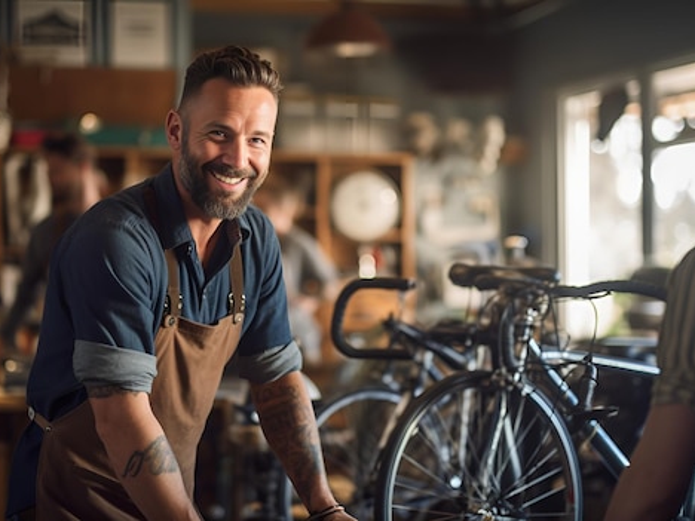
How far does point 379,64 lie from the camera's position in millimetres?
9776

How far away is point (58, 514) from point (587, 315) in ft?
22.5

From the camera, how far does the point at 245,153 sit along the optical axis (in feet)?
7.71

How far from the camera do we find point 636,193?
835 centimetres

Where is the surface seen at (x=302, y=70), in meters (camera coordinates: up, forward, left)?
(1.55, 9.64, 0.37)

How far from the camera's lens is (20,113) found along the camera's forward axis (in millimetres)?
7987

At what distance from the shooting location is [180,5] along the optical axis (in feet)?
27.0

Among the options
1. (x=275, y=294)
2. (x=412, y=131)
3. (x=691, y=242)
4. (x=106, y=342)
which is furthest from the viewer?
(x=412, y=131)

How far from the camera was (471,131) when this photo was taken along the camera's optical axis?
32.5 feet

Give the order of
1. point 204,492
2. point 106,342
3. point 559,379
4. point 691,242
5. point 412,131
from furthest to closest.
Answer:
point 412,131
point 691,242
point 204,492
point 559,379
point 106,342

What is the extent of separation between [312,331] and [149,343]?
4.90m

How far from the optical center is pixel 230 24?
940cm

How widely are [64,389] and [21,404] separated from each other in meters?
2.81

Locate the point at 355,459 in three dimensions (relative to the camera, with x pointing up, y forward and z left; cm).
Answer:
(-80, 477, -3)

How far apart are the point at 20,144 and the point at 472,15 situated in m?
3.98

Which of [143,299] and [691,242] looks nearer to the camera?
[143,299]

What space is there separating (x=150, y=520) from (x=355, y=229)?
7.05 meters

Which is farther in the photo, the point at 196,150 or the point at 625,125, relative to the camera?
the point at 625,125

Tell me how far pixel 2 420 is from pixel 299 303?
90.1 inches

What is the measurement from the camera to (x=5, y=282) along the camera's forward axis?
7825 mm

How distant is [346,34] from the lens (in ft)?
23.3

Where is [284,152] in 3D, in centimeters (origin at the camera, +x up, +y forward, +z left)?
(84, 913, 49)

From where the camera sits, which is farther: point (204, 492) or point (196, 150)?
point (204, 492)
